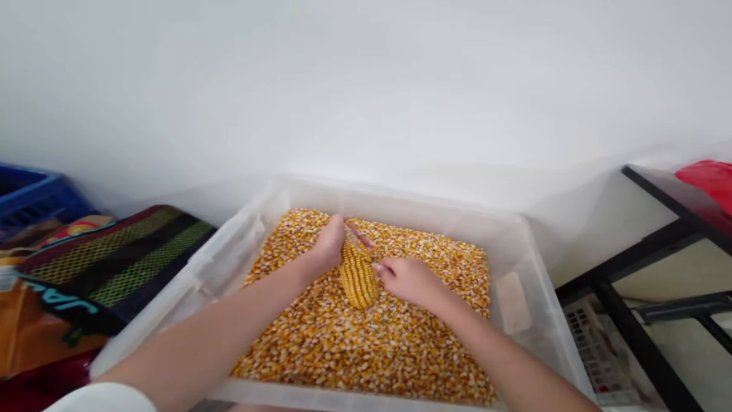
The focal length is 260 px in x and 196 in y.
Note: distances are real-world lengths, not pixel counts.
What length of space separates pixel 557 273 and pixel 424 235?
0.47 metres

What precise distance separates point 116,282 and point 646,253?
2.882ft

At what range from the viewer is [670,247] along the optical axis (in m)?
0.34

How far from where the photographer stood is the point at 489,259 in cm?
56.4

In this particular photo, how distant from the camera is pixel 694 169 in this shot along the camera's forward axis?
0.25 m

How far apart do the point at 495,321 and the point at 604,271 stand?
0.772ft

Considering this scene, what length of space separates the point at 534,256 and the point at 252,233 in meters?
0.47

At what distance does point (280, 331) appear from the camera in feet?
1.47

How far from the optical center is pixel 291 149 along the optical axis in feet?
2.87

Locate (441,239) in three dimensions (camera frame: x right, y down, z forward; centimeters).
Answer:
(17.1, 9.9, 58.0)

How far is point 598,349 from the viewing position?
679 millimetres

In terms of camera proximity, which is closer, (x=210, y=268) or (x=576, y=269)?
(x=210, y=268)

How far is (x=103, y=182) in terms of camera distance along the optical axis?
2.859 feet

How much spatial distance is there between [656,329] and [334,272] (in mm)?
992

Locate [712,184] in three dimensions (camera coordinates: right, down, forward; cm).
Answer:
(38.0, -3.0, 23.1)

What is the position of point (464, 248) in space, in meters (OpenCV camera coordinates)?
(0.224, 0.126, 0.578)

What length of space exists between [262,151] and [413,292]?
2.452 feet

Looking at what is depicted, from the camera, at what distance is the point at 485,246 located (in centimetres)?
59.3

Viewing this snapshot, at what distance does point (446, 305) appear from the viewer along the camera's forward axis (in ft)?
1.04
